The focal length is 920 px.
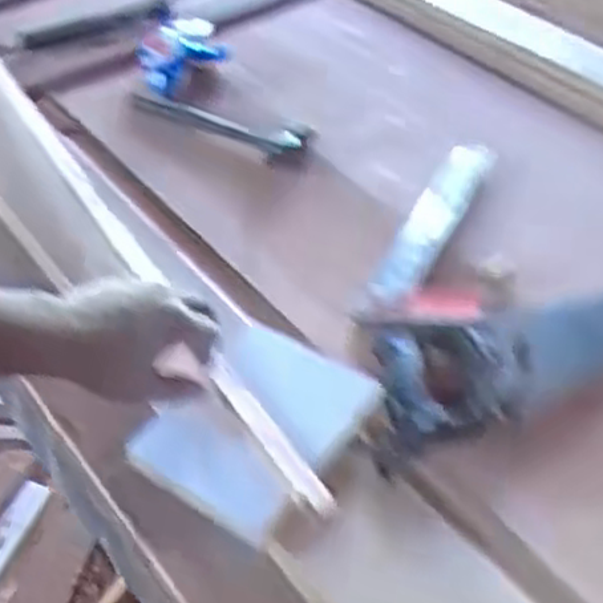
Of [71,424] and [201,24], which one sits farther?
[201,24]

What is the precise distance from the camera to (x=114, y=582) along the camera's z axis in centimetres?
161.8

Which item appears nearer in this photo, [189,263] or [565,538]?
[565,538]

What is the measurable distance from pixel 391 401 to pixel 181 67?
0.65 m

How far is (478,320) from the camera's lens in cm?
83.5

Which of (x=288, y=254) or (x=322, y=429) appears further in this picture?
(x=288, y=254)

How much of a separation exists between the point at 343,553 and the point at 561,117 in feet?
2.30

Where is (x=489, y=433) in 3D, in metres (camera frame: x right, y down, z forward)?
(0.151, 0.106, 0.752)

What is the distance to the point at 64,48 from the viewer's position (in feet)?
4.65

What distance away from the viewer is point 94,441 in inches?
33.92

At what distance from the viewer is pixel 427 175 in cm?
105.8

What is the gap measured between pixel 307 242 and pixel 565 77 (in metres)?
0.47

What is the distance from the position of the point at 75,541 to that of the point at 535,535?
46.68 inches

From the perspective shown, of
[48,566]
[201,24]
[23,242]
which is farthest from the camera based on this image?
[48,566]

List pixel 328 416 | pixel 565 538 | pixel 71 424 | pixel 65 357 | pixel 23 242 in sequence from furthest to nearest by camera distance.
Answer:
1. pixel 23 242
2. pixel 71 424
3. pixel 328 416
4. pixel 565 538
5. pixel 65 357

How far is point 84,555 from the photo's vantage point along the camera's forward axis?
1681 millimetres

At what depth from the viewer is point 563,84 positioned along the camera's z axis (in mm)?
1227

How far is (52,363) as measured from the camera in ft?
2.11

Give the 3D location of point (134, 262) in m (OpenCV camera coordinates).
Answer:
(-0.167, -0.039, 0.914)

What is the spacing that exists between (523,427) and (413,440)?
0.289ft

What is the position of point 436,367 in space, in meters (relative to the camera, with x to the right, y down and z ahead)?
(0.119, 0.058, 0.821)

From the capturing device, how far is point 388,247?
961 mm

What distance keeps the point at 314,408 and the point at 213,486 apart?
4.78 inches
